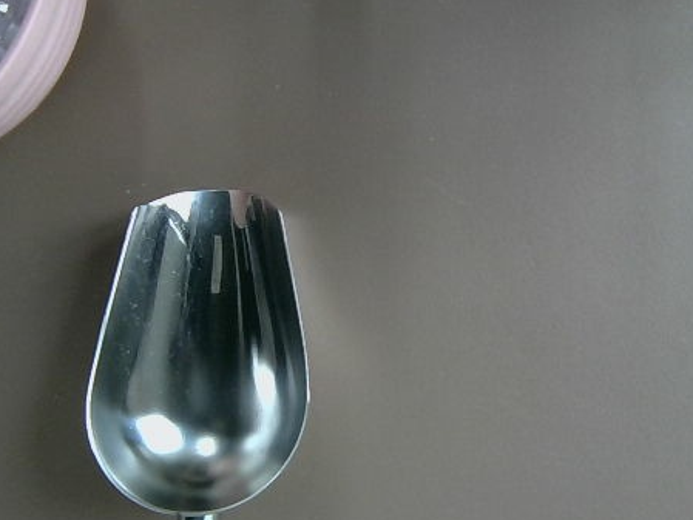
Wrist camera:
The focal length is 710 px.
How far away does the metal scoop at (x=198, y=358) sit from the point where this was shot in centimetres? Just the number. 33.6
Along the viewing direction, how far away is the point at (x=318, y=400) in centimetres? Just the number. 34.8
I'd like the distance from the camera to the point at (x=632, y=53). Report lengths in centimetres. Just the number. 33.8
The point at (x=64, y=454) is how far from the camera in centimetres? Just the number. 36.0
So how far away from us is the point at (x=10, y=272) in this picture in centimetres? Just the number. 36.4
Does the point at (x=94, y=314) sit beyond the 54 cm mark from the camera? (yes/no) no
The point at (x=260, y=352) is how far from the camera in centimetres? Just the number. 33.5
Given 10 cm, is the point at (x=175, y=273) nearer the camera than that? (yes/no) no
